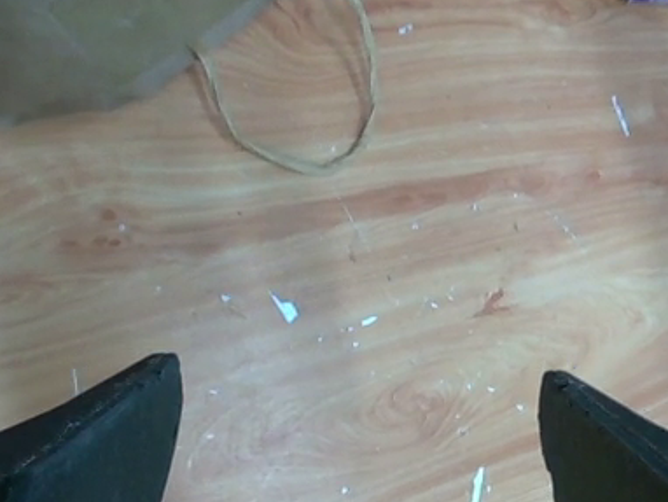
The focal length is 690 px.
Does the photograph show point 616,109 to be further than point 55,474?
Yes

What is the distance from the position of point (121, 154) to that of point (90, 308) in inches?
2.54

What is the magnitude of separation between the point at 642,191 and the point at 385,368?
0.215m

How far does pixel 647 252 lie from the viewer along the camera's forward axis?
16.34 inches

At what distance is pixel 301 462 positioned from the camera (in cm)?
30.0

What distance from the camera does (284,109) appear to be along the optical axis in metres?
0.321

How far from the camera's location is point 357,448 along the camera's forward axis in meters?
0.312

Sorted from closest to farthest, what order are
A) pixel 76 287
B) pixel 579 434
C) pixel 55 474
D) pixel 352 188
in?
pixel 55 474
pixel 579 434
pixel 76 287
pixel 352 188

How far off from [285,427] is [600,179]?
0.242 meters

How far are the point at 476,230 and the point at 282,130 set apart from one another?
11.6cm

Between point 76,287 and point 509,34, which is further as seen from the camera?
point 509,34

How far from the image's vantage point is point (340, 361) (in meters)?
0.315

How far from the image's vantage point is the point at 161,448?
13.6 centimetres

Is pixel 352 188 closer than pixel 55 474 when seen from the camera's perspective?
No

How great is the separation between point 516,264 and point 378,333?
0.094 m

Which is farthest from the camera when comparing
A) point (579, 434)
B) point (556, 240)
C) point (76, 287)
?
point (556, 240)

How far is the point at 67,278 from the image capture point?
0.270 metres

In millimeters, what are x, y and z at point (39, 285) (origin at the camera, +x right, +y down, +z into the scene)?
(-113, 14, 265)

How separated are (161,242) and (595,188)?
257 millimetres

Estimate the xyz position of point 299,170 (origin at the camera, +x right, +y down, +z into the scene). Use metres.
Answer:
(-0.016, -0.037, 0.320)

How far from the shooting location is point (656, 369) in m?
0.405

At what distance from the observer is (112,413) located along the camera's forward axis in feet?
0.360

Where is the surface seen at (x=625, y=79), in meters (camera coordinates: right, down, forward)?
(0.183, -0.108, 0.428)
